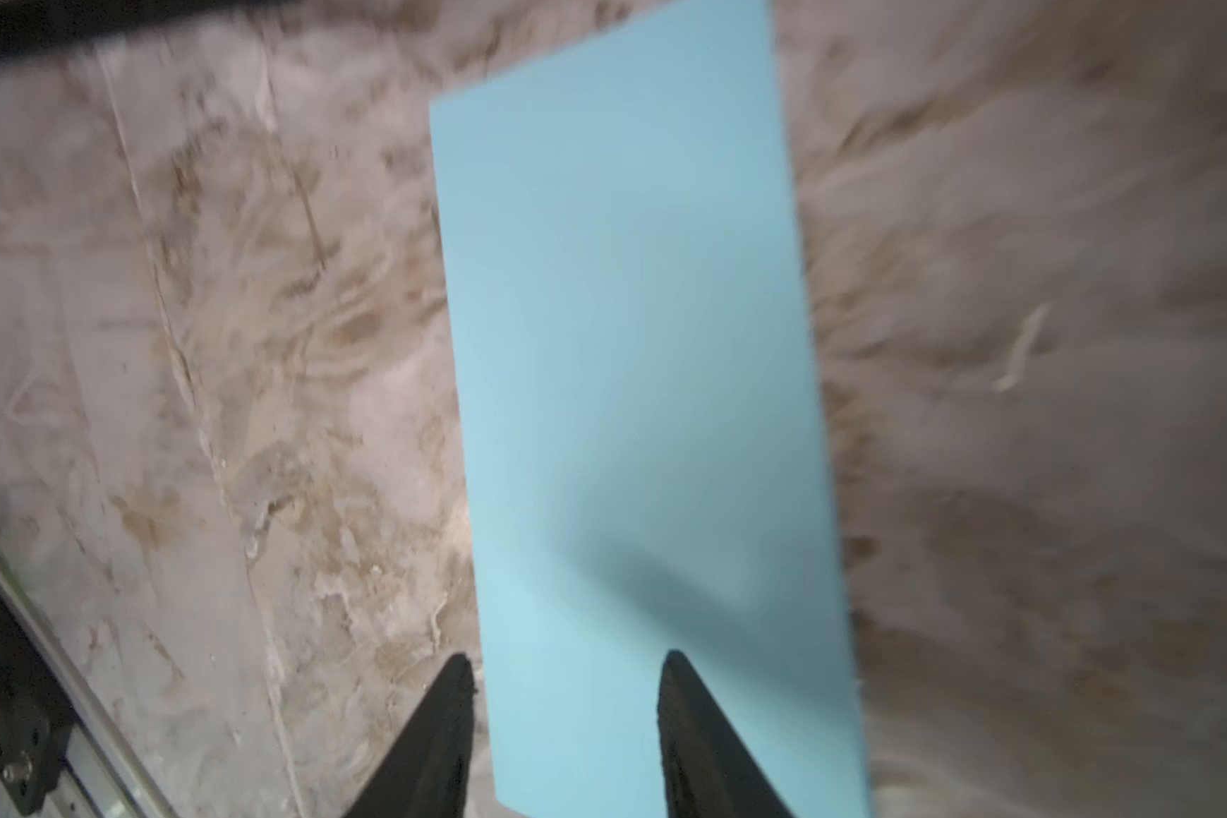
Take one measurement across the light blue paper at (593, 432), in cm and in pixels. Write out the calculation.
Real size ≈ 10.0 cm
Endpoints: (464, 448), (819, 406)
Apparent size = √((819 - 464)² + (448 - 406)²) = 357 px
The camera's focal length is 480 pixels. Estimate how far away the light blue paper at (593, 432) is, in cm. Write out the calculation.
Depth = focal length × real size / apparent size = 480 × 10.0 / 357 = 13.4 cm
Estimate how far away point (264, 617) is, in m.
0.191
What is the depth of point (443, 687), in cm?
8.3
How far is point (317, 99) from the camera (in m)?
0.172
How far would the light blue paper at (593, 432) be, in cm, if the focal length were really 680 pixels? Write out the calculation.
Depth = focal length × real size / apparent size = 680 × 10.0 / 357 = 19.0 cm
